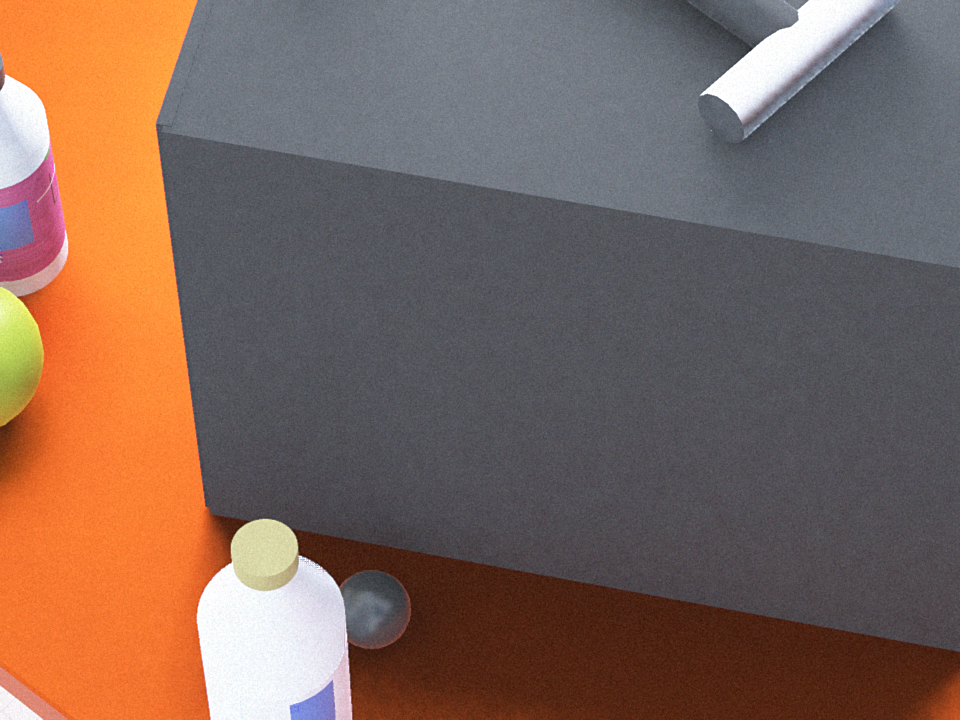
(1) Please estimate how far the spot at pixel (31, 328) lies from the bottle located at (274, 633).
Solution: Around 0.30 m
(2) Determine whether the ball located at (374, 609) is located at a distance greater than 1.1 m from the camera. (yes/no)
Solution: Yes
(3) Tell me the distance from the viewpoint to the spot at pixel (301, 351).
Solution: Around 1.55 m
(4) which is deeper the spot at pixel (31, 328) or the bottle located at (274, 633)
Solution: The spot at pixel (31, 328)
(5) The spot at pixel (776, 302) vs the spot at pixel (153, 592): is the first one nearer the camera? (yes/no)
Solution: Yes
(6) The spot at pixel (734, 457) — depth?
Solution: Around 1.54 m
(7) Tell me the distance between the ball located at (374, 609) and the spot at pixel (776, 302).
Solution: Around 0.30 m
